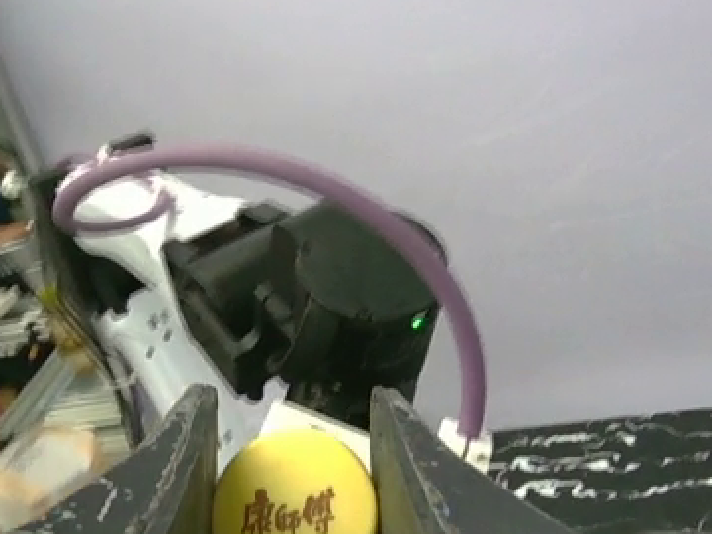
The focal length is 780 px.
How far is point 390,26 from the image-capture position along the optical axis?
74.5cm

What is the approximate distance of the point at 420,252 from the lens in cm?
28.0

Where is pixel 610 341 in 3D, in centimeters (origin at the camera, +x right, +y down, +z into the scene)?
(27.4, 8.1, 85.1)

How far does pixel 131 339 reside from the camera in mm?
573

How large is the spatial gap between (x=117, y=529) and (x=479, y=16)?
2.351 feet

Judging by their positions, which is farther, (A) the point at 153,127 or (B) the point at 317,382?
(A) the point at 153,127

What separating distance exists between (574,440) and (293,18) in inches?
20.31

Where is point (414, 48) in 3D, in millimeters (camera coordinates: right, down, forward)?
(54, -207, 751)

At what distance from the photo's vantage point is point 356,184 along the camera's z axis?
2.661 ft

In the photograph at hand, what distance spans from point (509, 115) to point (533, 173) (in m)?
0.063

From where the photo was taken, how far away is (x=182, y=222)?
0.421 metres

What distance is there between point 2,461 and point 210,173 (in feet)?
1.347

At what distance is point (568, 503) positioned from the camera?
2.414 ft

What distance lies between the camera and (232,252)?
0.372 meters

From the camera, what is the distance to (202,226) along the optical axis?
0.408m

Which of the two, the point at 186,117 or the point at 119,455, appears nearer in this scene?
the point at 186,117

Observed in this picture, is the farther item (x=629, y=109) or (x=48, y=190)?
(x=629, y=109)

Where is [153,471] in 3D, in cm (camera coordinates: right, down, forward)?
(-2.6, 2.6, 9.6)

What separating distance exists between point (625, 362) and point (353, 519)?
2.624 ft

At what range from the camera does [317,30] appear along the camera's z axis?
75.3cm

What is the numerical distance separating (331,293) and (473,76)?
1.743 feet

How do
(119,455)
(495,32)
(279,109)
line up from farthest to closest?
(119,455) > (279,109) > (495,32)

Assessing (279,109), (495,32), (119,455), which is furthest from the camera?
(119,455)
